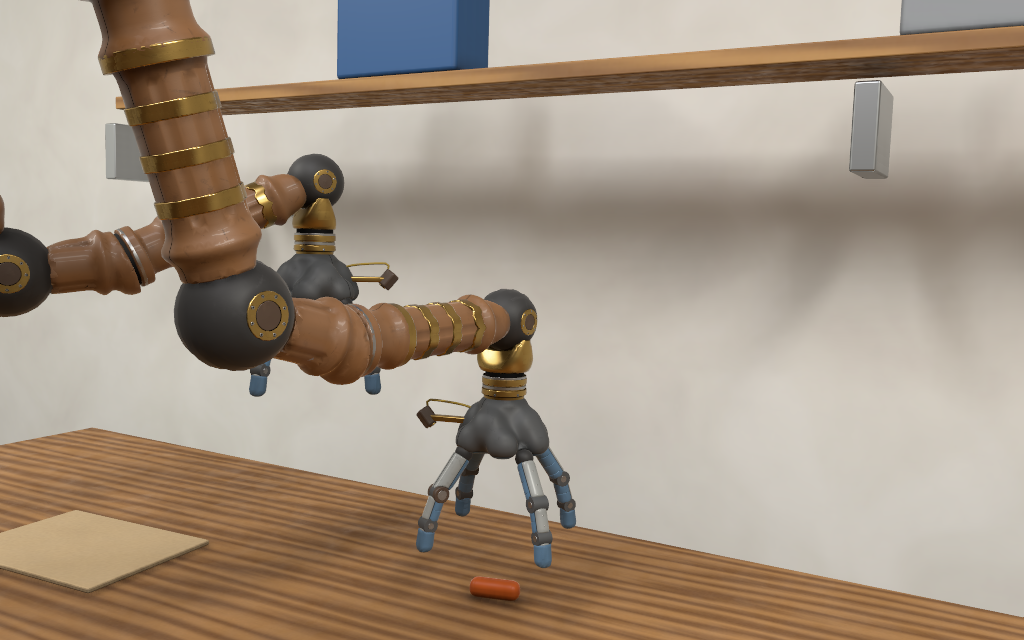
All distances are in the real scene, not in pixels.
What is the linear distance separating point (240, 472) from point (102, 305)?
1473 millimetres

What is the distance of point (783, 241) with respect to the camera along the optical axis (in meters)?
1.856

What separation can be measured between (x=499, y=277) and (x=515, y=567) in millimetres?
1000

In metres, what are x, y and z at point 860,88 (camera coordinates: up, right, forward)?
(0.358, 0.539, 1.373)

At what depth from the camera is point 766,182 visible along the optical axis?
1.865 meters

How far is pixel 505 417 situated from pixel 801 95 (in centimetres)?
107.5

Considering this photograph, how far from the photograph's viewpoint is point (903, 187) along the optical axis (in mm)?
1736

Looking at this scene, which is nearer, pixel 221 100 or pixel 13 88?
pixel 221 100

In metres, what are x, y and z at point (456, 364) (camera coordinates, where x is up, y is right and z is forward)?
(-0.114, -0.143, 2.280)

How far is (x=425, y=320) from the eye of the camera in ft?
3.323

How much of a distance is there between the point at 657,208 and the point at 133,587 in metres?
1.300

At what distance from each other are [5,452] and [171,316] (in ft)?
3.128

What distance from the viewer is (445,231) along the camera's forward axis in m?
2.269

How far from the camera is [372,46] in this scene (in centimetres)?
180.7

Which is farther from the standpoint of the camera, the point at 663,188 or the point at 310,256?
the point at 663,188

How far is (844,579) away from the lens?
6.041ft

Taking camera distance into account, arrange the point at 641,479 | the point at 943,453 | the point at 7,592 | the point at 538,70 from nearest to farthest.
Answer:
the point at 7,592, the point at 538,70, the point at 943,453, the point at 641,479

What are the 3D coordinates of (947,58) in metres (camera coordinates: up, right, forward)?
(0.394, 0.655, 1.336)

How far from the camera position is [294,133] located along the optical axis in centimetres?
249.6

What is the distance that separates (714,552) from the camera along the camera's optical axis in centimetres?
197.5

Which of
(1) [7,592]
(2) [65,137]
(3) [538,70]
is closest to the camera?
(1) [7,592]

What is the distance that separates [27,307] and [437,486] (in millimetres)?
545

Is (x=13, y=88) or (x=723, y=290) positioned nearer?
(x=723, y=290)
